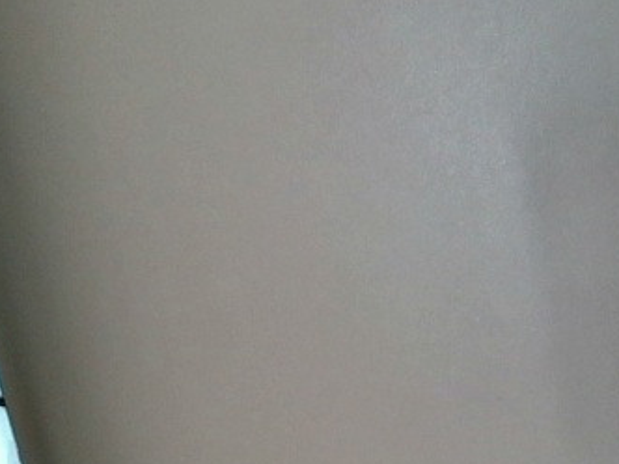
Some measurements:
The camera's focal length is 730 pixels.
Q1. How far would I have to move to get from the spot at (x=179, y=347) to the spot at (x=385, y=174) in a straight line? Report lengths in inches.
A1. 7.0in

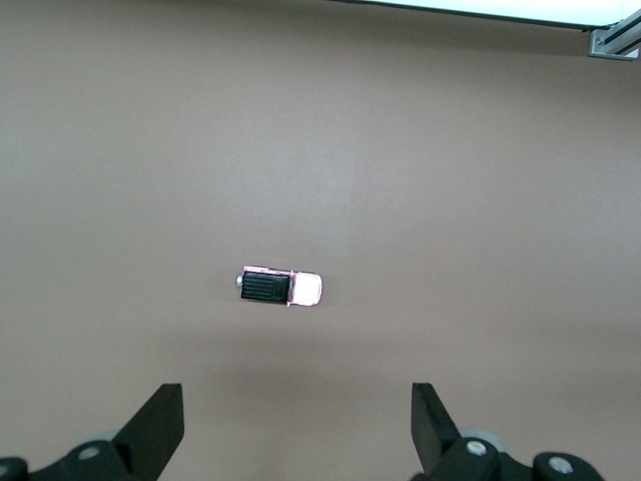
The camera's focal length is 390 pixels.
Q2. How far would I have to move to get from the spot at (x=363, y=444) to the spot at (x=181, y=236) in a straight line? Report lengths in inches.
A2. 17.6in

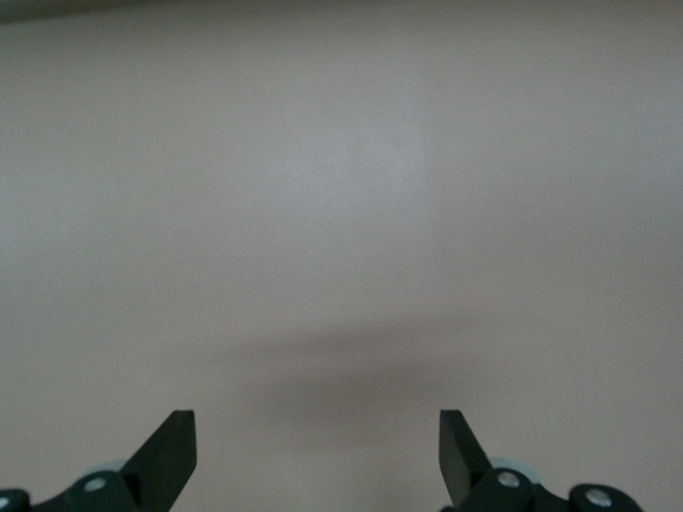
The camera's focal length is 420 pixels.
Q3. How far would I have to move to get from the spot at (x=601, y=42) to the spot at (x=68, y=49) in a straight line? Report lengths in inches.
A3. 29.4in

